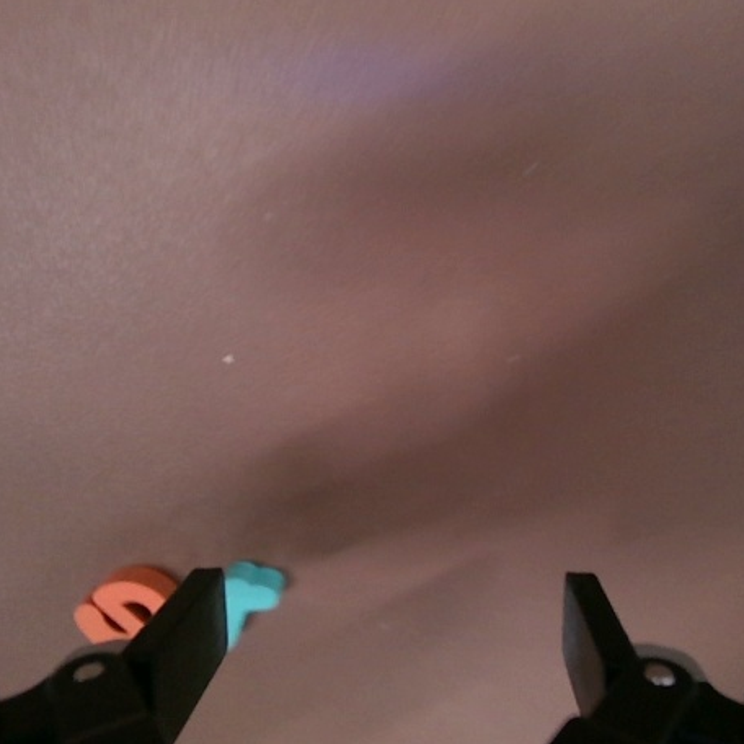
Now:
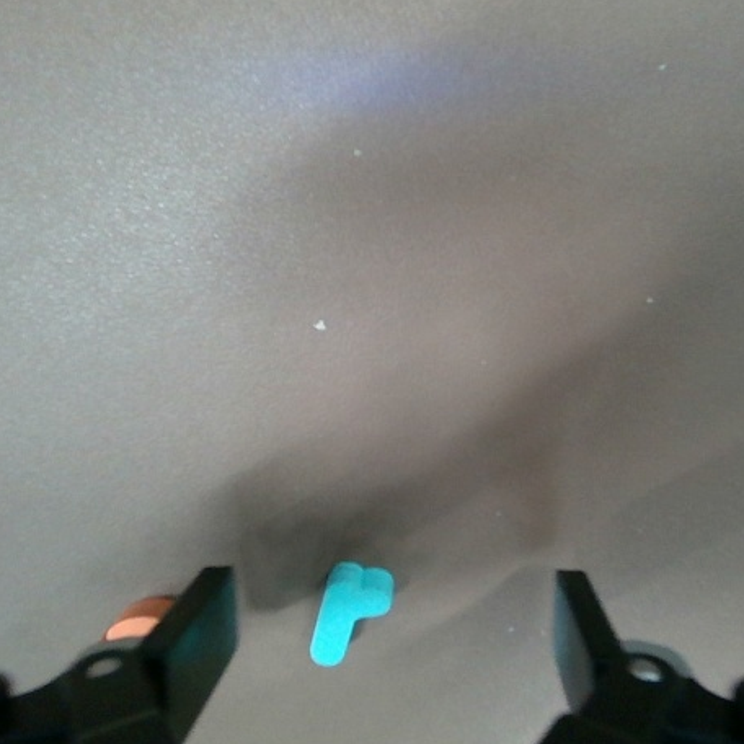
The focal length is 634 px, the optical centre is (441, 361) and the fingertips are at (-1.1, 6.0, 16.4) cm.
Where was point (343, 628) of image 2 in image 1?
[233, 619]
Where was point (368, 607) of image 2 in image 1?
[254, 601]
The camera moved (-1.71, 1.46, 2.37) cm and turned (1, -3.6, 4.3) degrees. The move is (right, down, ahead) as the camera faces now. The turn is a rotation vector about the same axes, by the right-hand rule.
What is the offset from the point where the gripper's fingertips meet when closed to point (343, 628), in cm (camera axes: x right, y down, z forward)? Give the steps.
Match in image 1: (233, 619)
Lens distortion: small
Without the rotation = (233, 619) rotated by (-1, 3.6, -4.3) degrees = (295, 641)
Shift in x = 295 − 343 = -48 px
Pixels from centre = 295 − 441 = -146 px
Depth = (focal length × move right − pixels from centre × move ahead) ÷ shift = (634 × (-1.71) − (-146) × 2.37) ÷ (-48) = (-1084.14 − (-346.02)) ÷ (-48) = -738.12 ÷ (-48) = 15.4 cm
Right of the camera = (x − centre x) × depth ÷ focal length = (343 − 441) × 15.4 ÷ 634 = -2.4 cm
Down from the camera = (y − centre y) × depth ÷ focal length = (628 − 361) × 15.4 ÷ 634 = 6.5 cm
From the fingertips = (right, down, depth) − fingertips = (-2.4, 6.5, 15.4) − (-1.1, 6.0, 16.4) = (-1.3, 0.5, -1.0) cm
Between the fingers? yes
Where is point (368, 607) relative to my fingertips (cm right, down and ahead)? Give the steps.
Match in image 1: (254, 601)
Lens distortion: small
Without the rotation = (254, 601) rotated by (-1, 3.6, -4.3) degrees = (314, 622)
Shift in x = 314 − 368 = -54 px
Pixels from centre = 314 − 441 = -127 px
Depth = (focal length × move right − pixels from centre × move ahead) ÷ shift = (634 × (-1.71) − (-127) × 2.37) ÷ (-54) = (-1084.14 − (-300.99)) ÷ (-54) = -783.15 ÷ (-54) = 14.5 cm
Right of the camera = (x − centre x) × depth ÷ focal length = (368 − 441) × 14.5 ÷ 634 = -1.7 cm
Down from the camera = (y − centre y) × depth ÷ focal length = (607 − 361) × 14.5 ÷ 634 = 5.6 cm
From the fingertips = (right, down, depth) − fingertips = (-1.7, 5.6, 14.5) − (-1.1, 6.0, 16.4) = (-0.6, -0.4, -1.9) cm
Between the fingers? yes
